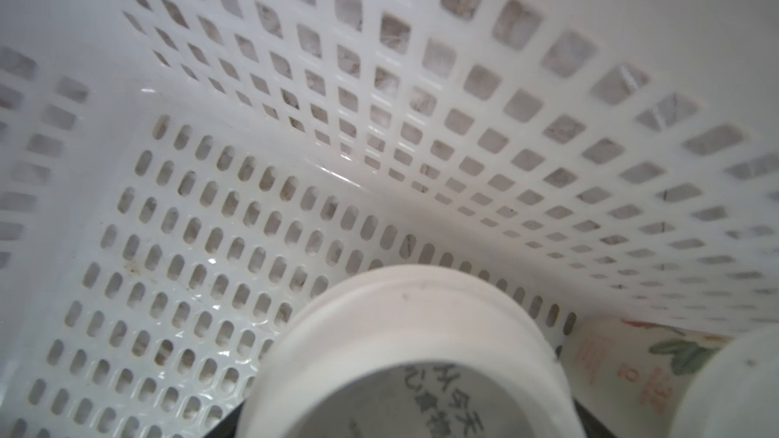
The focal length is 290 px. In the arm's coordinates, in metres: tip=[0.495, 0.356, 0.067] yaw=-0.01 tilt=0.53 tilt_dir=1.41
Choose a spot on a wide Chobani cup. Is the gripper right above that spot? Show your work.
Wide Chobani cup: at (719, 407)
Where the gripper would land: (405, 360)
Gap right in the image ≈ 0.073 m
Gap up in the image ≈ 0.010 m, after correcting for the viewing angle (in raw pixels, the point is below the landing spot)
Image right, in the arm's axes = (cos(yaw), sin(yaw)) = (cos(-0.01), sin(-0.01)) = (1.000, -0.010)
Image up, in the arm's axes = (-sin(yaw), cos(yaw)) = (0.010, 1.000)
Move = gap right × image right + gap up × image up = 0.073 × (1.000, -0.010) + 0.010 × (0.010, 1.000) = (0.073, 0.009) m
Goal = tip + move = (0.495, 0.356) + (0.073, 0.009) = (0.568, 0.365) m
Distance to move = √(0.073² + 0.009²) = 0.074 m
Lined up (within 0.02 m)? 0.074 ≥ 0.02, so no
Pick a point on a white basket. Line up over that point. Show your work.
White basket: at (580, 145)
Where the gripper would land: (405, 360)
Gap right in the image ≈ 0.035 m
Gap up in the image ≈ 0.068 m
Image right, in the arm's axes = (cos(yaw), sin(yaw)) = (cos(-0.01), sin(-0.01)) = (1.000, -0.010)
Image up, in the arm's axes = (-sin(yaw), cos(yaw)) = (0.010, 1.000)
Move = gap right × image right + gap up × image up = 0.035 × (1.000, -0.010) + 0.068 × (0.010, 1.000) = (0.036, 0.068) m
Goal = tip + move = (0.495, 0.356) + (0.036, 0.068) = (0.531, 0.424) m
Distance to move = √(0.036² + 0.068²) = 0.077 m
Lined up already (within 0.02 m)? 0.077 ≥ 0.02, so no
